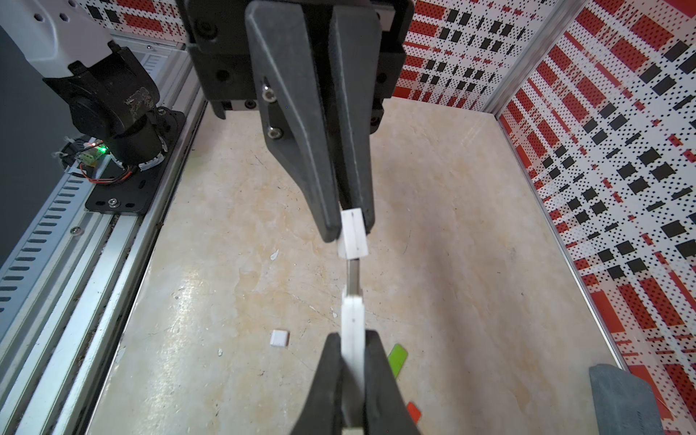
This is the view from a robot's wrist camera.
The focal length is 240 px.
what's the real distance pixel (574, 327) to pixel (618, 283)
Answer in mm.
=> It's about 132 millimetres.
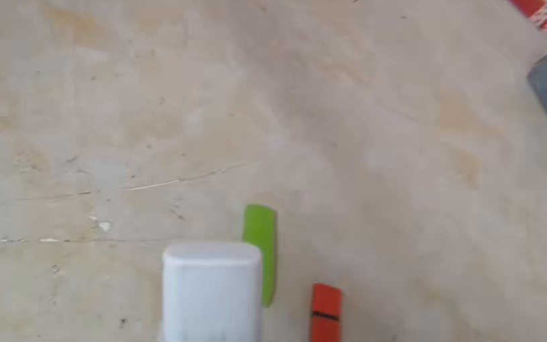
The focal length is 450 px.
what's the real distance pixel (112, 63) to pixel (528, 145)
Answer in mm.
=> It's about 354 millimetres.
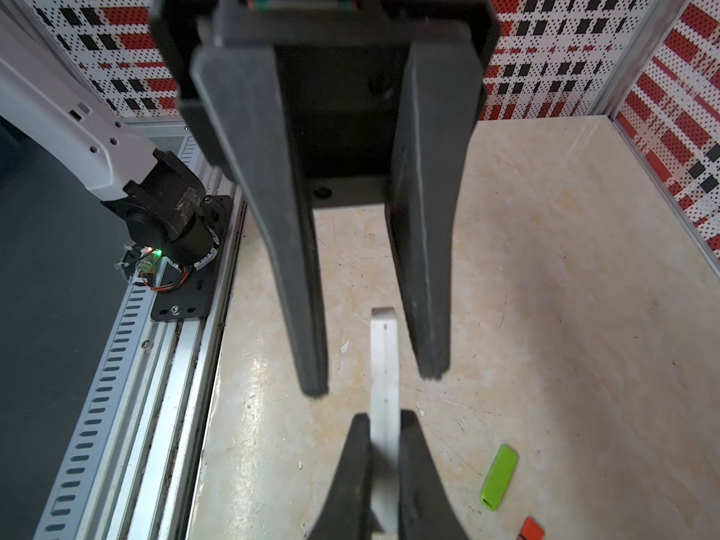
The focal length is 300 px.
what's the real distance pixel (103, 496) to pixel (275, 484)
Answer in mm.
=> It's about 173 millimetres.
